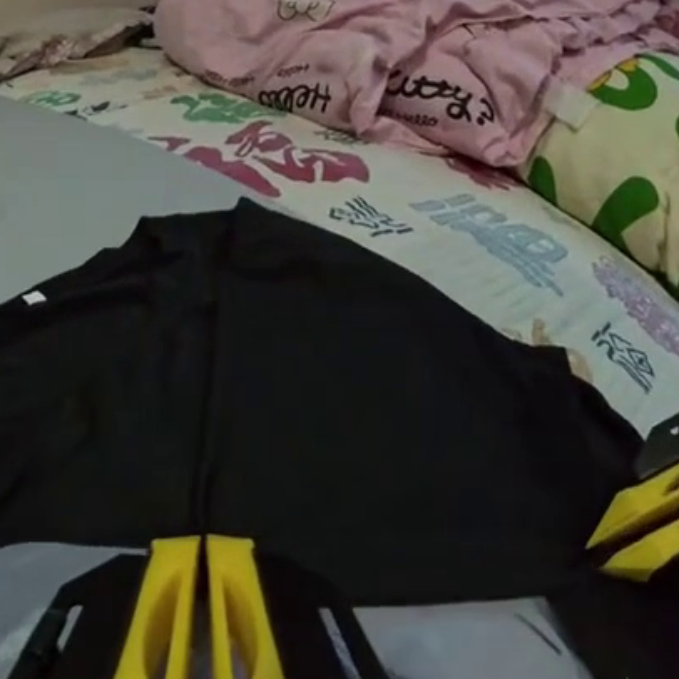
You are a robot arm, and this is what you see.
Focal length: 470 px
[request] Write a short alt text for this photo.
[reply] Yellow-fingered grippers at a dark garment laid out in front of patterned bedding.
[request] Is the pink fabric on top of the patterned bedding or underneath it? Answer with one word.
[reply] On
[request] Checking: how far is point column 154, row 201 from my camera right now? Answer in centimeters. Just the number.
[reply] 53.9
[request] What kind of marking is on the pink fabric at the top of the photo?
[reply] Black lettering
